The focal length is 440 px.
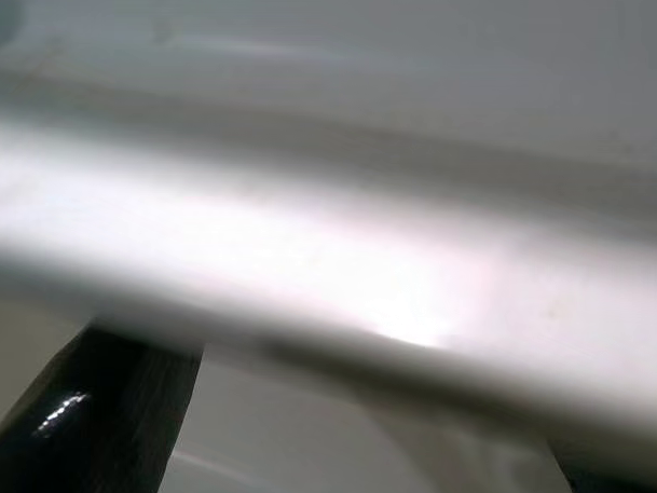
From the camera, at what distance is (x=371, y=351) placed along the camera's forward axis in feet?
0.241

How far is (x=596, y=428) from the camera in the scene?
62 mm

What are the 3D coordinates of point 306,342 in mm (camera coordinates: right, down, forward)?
(-4, 18, 80)

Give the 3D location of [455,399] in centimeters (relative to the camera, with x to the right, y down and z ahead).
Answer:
(2.4, 2.9, 8.3)

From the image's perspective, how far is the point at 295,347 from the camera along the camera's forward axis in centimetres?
8.6

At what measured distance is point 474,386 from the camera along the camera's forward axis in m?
0.070

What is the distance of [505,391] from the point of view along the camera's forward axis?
0.221 feet

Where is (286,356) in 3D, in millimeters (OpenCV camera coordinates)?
(-9, 25, 98)

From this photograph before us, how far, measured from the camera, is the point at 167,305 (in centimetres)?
8.6

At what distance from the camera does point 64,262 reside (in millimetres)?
97

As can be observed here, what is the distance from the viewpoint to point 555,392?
0.064 meters

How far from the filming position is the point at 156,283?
0.283 feet
